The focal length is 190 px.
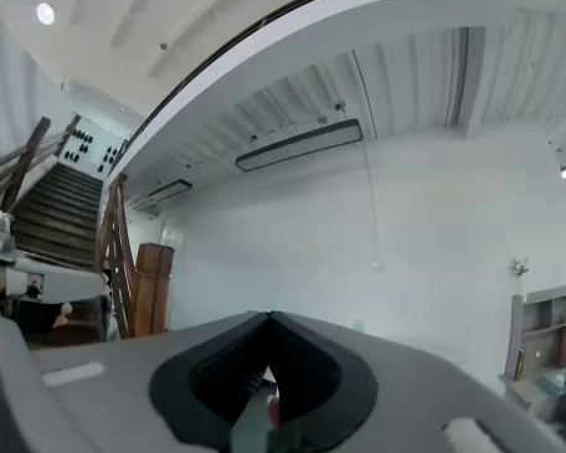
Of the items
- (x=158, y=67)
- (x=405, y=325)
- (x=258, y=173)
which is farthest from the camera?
(x=158, y=67)

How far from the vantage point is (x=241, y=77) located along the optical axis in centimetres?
97.9

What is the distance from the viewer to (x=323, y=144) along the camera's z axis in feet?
4.638

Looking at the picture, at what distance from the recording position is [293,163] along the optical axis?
87.71 inches

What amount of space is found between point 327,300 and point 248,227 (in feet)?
4.162

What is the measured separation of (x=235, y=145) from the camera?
6.596 feet

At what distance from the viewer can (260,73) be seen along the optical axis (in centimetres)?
95.9

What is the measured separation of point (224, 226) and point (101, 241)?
175.5cm

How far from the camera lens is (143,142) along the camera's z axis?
1622 mm

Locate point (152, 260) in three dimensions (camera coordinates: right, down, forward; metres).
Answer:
(-0.661, 0.176, 0.815)

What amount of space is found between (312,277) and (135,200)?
373.6 centimetres

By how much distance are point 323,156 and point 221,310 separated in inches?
88.18

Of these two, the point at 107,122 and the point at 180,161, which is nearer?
the point at 180,161

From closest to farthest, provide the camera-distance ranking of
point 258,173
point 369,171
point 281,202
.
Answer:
point 369,171, point 281,202, point 258,173

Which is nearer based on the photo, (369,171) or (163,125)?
(163,125)

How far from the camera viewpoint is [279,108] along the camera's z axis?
1.488 metres

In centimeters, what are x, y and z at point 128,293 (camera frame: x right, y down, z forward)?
(-102.1, 46.0, 98.0)

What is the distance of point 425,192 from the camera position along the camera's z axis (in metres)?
1.402

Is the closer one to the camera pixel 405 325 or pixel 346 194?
pixel 405 325

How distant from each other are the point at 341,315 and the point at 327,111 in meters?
1.792

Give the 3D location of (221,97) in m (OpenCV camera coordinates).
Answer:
(-0.431, -0.928, 1.128)

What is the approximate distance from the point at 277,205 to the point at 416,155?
154.4cm

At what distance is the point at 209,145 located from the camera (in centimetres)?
201.1
